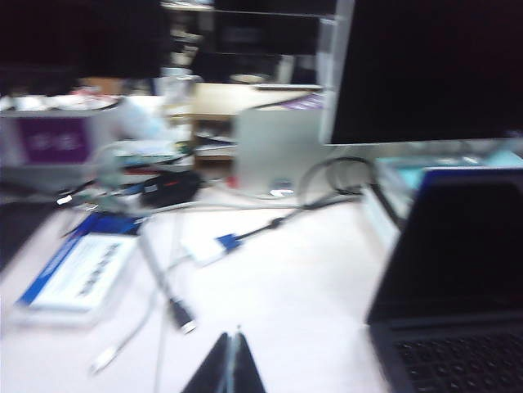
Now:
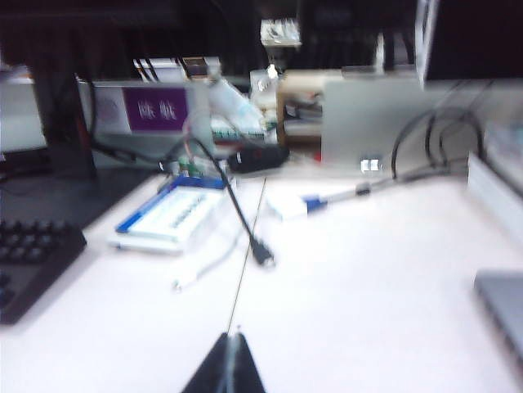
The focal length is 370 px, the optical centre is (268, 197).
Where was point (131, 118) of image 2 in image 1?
[21, 151]
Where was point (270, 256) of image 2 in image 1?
[191, 320]
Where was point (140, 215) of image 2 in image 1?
[47, 279]
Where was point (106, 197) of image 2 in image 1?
[1, 251]
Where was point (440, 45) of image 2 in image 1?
[340, 114]
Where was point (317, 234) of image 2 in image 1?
[234, 282]
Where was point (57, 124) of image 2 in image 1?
out of view
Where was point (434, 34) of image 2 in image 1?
[335, 105]
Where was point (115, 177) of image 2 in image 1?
[8, 218]
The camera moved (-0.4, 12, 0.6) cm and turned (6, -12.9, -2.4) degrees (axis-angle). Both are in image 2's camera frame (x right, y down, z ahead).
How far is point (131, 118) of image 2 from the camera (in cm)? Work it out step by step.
In image 1: (21, 151)
Lens distortion: small
Without the rotation = (21, 151) rotated by (-6, 12.9, 2.4) degrees = (130, 186)
Disparity in y = 186 - 118 = 68 px
Pixels from centre = 186 - 197 = -11 px
Depth = (focal length · move down - pixels from centre · move ahead) / disparity = (370 · 12 - (-11) · 0.6) / 68 = (4440 - (-6.6)) / 68 = 4446.6 / 68 = 65.4 cm
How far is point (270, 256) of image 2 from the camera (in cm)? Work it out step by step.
In image 1: (191, 320)
Lens distortion: small
Without the rotation = (191, 320) rotated by (-6, 12.9, 2.4) degrees = (268, 360)
Disparity in y = 360 - 256 = 104 px
Pixels from centre = 360 - 197 = 163 px
Depth = (focal length · move down - pixels from centre · move ahead) / disparity = (370 · 12 - 163 · 0.6) / 104 = (4440 - 97.8) / 104 = 4342.2 / 104 = 41.8 cm
